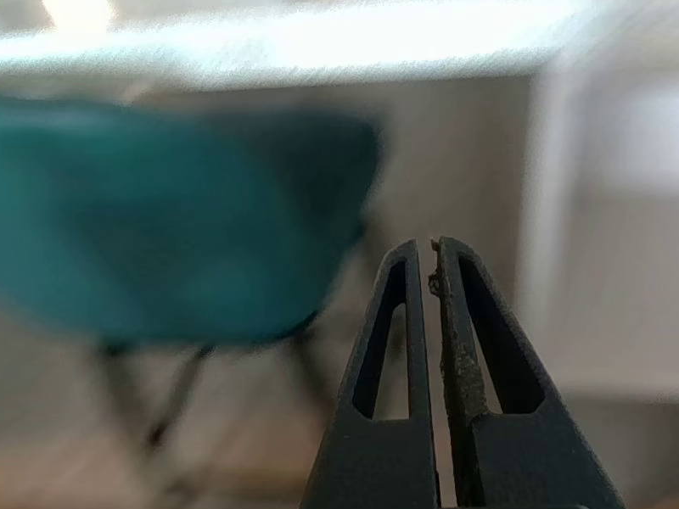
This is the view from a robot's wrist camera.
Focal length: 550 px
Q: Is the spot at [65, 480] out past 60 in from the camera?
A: no
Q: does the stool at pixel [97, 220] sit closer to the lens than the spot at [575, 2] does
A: no
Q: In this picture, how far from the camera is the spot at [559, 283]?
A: approx. 0.633 m
